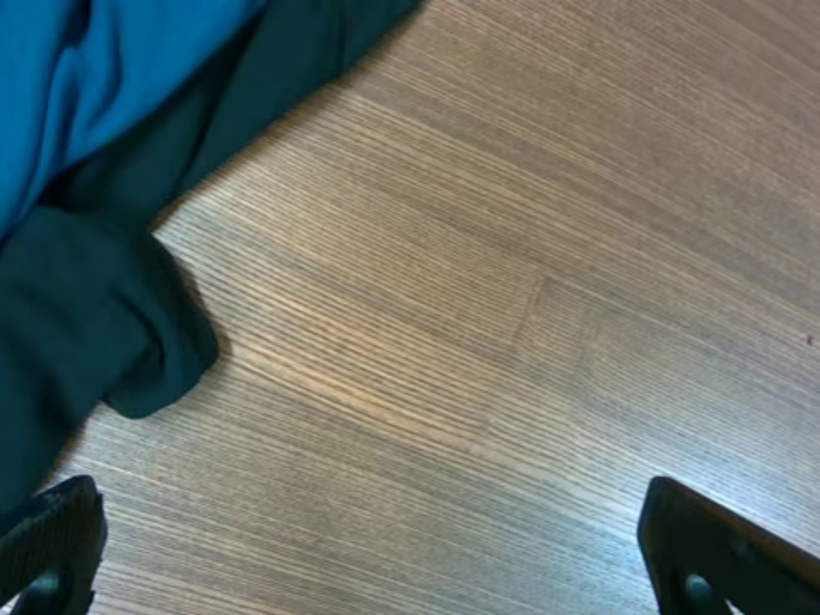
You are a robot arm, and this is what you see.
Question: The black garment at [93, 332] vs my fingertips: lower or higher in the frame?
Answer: higher

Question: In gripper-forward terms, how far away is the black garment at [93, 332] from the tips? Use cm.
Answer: 9.6 centimetres

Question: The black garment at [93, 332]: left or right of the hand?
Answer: left

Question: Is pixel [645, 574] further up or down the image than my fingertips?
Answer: down

